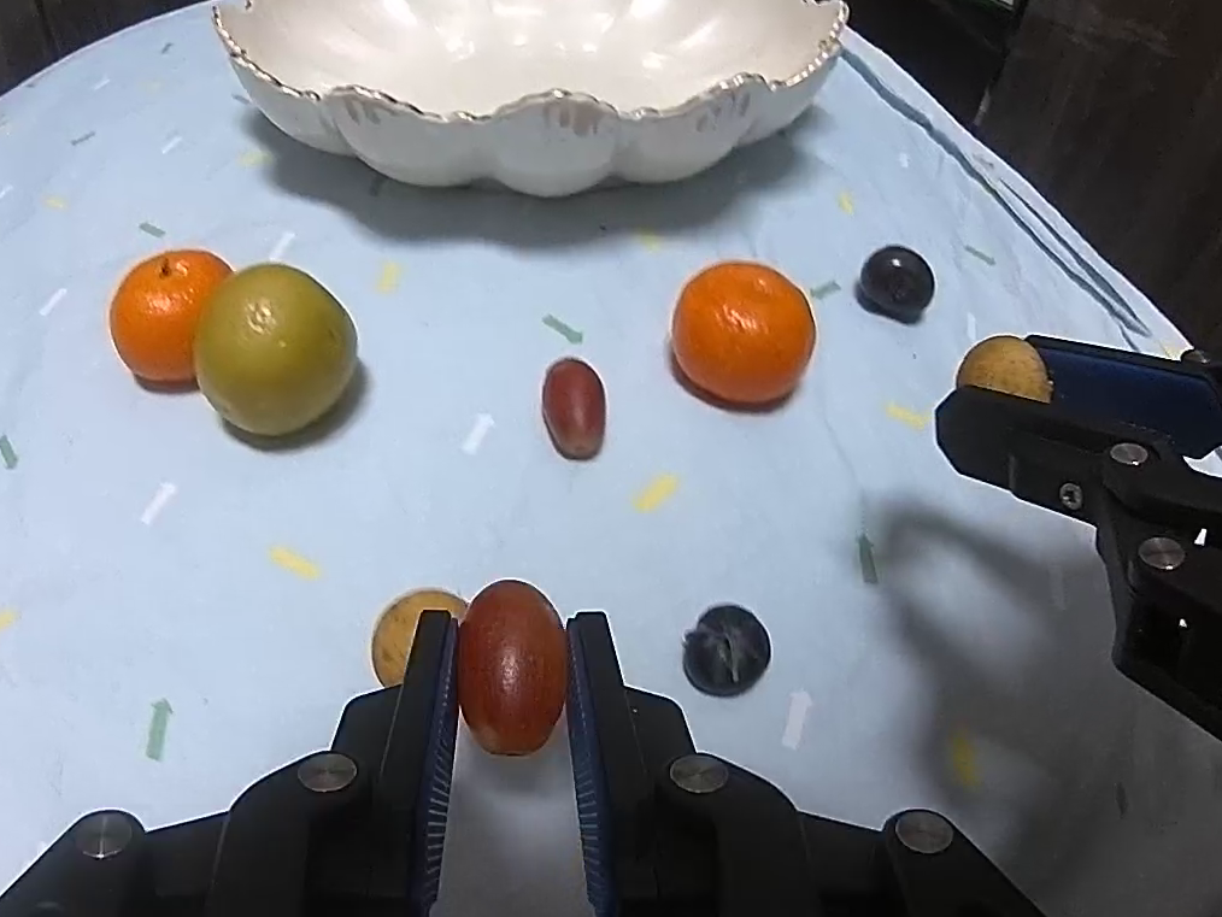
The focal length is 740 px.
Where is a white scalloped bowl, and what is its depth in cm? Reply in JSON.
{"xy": [521, 50], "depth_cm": 35.4}
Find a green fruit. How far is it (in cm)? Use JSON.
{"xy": [276, 347], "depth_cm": 18.9}
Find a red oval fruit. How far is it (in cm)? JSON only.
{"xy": [511, 666], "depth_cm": 10.7}
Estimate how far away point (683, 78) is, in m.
0.334
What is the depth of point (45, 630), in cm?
17.6
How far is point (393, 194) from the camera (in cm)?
28.5
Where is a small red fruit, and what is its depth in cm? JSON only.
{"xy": [575, 407], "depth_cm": 20.6}
